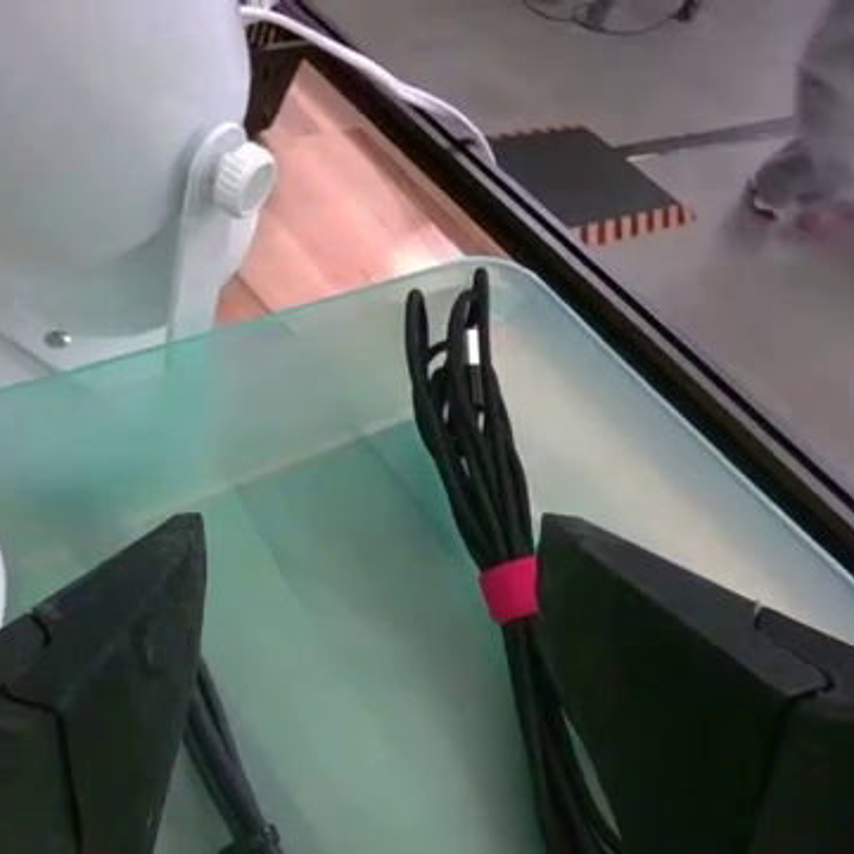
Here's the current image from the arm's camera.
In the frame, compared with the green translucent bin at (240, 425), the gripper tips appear lower.
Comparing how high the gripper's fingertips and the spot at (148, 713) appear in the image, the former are higher.
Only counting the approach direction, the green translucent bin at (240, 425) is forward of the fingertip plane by 5 inches.
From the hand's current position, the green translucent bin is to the left.
